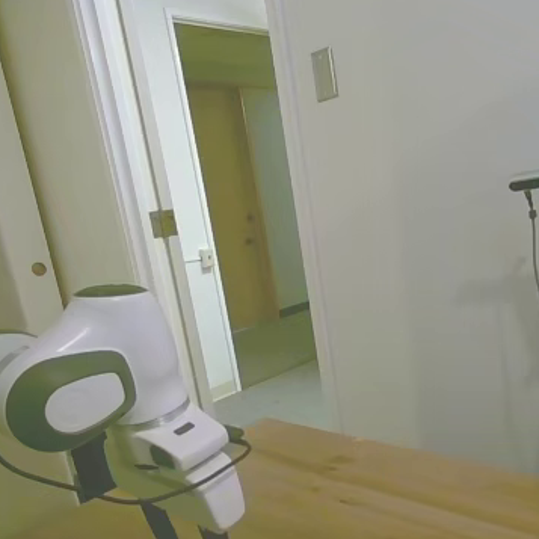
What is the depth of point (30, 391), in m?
0.495
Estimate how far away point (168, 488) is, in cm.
63.7
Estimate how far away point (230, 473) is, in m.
0.606
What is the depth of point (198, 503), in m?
0.609
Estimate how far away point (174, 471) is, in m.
0.595
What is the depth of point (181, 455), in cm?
57.3
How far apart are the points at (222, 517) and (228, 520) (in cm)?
0.9
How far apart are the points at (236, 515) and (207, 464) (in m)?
0.064
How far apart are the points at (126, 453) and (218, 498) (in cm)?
10.8
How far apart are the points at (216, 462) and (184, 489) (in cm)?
5.1
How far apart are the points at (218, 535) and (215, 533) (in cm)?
0.6
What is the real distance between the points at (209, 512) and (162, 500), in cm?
8.5
